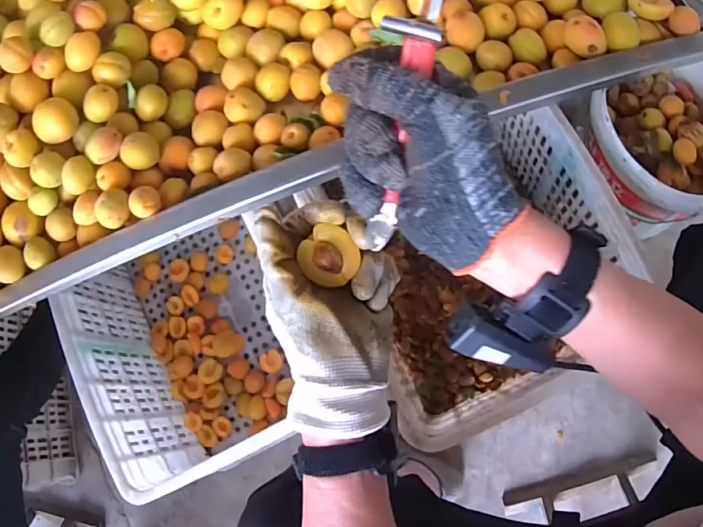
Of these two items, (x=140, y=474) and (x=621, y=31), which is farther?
(x=140, y=474)

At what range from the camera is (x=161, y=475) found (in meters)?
0.646

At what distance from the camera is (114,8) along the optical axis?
443mm

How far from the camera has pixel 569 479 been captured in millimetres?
698

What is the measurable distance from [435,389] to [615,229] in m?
0.365

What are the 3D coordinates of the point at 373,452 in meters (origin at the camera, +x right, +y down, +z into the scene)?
(0.014, 0.122, 0.301)

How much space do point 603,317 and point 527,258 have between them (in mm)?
59

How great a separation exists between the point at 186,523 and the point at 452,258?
31.29 inches

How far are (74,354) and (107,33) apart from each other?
43.9 centimetres

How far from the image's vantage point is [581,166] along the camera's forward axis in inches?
22.26

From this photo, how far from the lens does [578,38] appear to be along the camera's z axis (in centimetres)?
40.0

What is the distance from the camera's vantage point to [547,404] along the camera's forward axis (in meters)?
0.740

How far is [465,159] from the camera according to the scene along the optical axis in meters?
0.230

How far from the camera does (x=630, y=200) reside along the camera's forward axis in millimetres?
635

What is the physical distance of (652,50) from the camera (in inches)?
15.27

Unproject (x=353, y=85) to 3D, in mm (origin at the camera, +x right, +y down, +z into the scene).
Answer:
(1, -89, 237)

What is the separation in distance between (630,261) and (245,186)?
456mm

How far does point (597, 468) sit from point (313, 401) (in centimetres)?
63.9

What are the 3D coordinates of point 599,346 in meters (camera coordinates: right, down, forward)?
(0.147, 0.051, 0.264)
